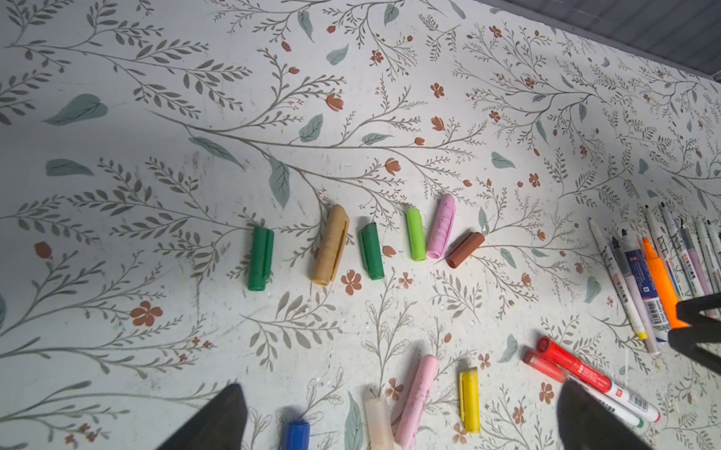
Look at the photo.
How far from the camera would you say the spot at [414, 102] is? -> approx. 32.1 cm
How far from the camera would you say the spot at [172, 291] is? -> approx. 22.1 cm
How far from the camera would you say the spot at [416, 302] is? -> approx. 26.3 cm
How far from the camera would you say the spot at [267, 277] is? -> approx. 22.9 cm
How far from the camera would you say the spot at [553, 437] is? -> approx. 26.3 cm
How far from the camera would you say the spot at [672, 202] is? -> approx. 40.9 cm
